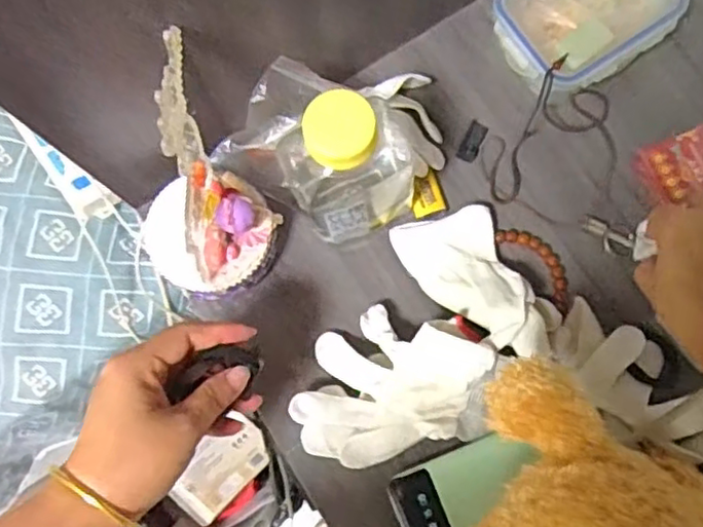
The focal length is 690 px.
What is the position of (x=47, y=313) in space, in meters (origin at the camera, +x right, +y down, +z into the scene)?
(-0.349, 0.058, 0.813)

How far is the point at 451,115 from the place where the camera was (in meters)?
0.54

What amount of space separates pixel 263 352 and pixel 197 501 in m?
0.67

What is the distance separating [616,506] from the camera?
0.951ft

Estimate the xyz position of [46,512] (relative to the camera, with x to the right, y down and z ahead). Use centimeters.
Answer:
(-14.0, 11.4, 32.2)

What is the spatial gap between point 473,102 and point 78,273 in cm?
51.2

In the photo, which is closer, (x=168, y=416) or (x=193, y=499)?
(x=168, y=416)

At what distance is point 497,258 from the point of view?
506 mm

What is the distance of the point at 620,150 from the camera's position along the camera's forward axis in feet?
1.73

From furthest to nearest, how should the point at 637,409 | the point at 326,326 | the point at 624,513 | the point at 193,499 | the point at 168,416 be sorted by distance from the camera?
1. the point at 193,499
2. the point at 326,326
3. the point at 637,409
4. the point at 168,416
5. the point at 624,513

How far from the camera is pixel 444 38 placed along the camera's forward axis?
552mm

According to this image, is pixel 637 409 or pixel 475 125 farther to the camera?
pixel 475 125

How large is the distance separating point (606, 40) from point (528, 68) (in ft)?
0.19

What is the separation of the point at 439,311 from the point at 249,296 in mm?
140

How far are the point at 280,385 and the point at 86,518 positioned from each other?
0.639ft

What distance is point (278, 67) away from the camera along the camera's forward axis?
462 mm

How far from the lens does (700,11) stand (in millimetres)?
538

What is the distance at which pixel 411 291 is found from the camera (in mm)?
503

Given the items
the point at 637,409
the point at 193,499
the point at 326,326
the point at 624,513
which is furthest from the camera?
the point at 193,499

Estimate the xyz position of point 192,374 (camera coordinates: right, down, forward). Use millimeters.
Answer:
(-89, 63, 393)

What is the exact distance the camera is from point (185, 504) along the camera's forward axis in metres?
1.07

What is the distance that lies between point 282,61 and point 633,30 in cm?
25.1
